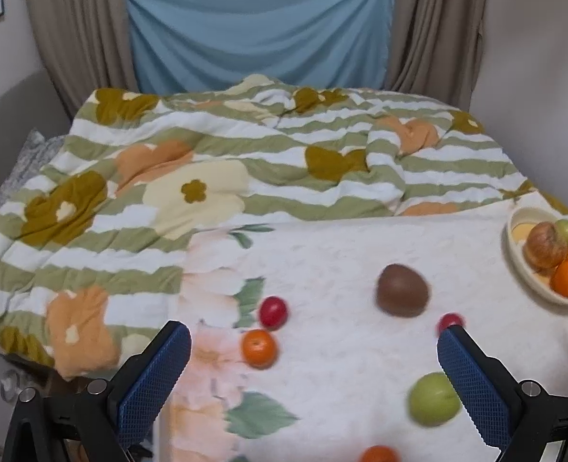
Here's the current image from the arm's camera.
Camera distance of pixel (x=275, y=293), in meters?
approx. 0.337 m

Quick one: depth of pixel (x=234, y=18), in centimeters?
approx. 113.7 cm

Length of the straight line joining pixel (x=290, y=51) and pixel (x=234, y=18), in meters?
approx. 0.341 m

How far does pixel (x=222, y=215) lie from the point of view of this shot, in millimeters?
approx. 697 mm

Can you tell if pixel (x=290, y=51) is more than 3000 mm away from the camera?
no

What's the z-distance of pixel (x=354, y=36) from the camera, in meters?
approx. 1.236 m

